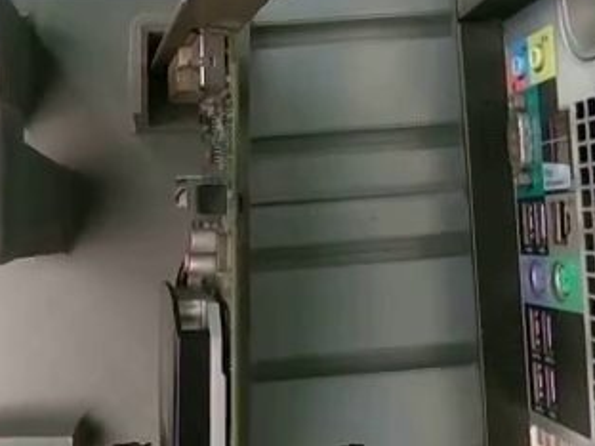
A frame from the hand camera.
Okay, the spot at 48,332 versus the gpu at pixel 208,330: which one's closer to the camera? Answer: The gpu at pixel 208,330.
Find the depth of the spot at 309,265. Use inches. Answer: Roughly 10.6 inches.
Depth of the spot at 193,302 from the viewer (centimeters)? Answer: Roughly 18.9 centimeters.
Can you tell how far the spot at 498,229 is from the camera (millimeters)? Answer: Roughly 262 millimeters.
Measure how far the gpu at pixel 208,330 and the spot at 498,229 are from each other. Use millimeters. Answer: Roughly 120 millimeters.
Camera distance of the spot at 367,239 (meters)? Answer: Roughly 0.273 meters.
